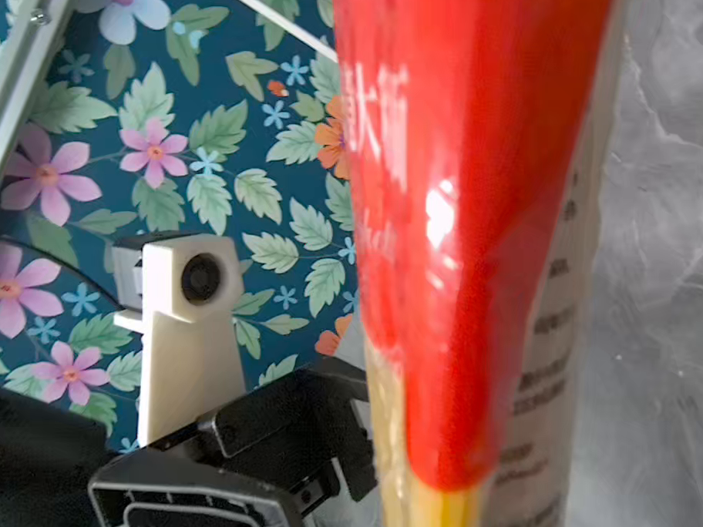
Q1. At what distance from the camera does the surface at (68, 345) appear in centimeters?
A1. ~65.1 centimetres

Q2. quick q: the surface at (141, 523) farther from cam than the surface at (27, 328)? (Y/N)
A2. N

Q3. Seen from the camera, which is farther off, the surface at (675, 253) or the surface at (42, 25)?
A3. the surface at (42, 25)

